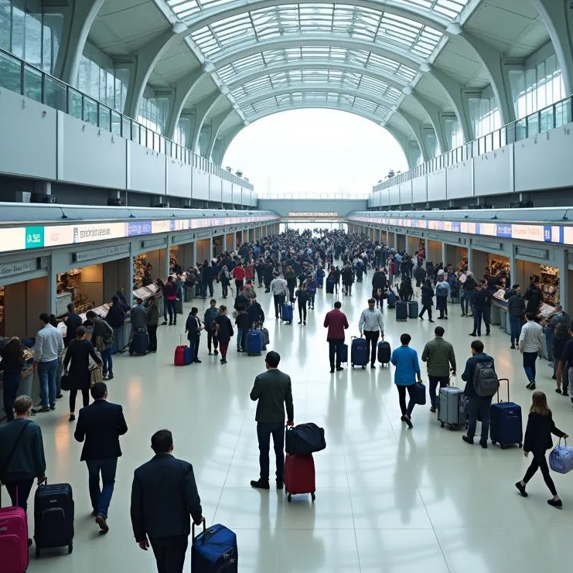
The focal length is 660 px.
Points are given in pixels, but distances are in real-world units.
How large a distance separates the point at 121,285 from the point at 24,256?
22.4ft

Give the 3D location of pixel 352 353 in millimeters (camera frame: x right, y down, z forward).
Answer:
(1303, 1318, 13004)

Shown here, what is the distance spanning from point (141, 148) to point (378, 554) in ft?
57.5

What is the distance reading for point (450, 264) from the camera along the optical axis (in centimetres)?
2945

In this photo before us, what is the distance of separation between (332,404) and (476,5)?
727 inches

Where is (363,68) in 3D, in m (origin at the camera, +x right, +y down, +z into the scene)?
(5.17, -14.67, 44.66)

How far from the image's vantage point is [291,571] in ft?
17.1

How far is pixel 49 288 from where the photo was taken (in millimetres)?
11733

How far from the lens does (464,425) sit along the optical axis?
30.2 feet

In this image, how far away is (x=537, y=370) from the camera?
1294 cm

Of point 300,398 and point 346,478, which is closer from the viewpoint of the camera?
point 346,478

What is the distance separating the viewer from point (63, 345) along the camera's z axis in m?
10.3

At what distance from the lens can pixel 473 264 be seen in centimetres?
2394

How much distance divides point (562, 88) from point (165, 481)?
23.5 meters

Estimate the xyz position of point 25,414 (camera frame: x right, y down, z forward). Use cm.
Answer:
(-219, 108, 565)

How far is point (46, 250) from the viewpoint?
11543 mm

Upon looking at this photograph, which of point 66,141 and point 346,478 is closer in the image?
point 346,478

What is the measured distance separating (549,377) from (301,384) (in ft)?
15.4

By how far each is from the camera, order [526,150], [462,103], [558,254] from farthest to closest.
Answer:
[462,103]
[526,150]
[558,254]

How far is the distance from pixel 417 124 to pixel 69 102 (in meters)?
42.9

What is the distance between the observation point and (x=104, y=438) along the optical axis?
5937 mm

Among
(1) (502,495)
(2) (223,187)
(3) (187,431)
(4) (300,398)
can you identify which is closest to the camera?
(1) (502,495)
